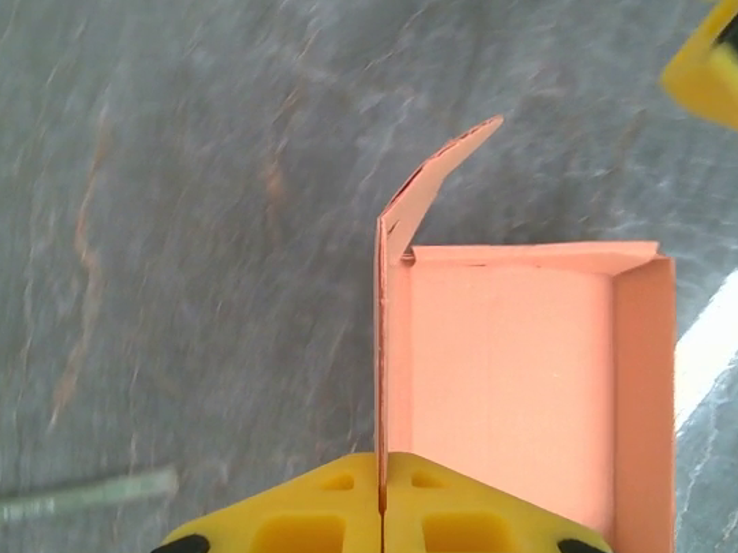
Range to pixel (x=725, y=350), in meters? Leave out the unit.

0.263

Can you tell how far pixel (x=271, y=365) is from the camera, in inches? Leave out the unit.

11.3

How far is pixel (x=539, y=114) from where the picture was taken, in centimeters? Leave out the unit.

27.5

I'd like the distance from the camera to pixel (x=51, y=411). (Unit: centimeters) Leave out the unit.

30.0

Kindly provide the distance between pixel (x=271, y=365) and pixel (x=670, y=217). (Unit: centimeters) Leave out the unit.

21.9

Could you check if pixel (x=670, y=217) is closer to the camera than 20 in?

yes

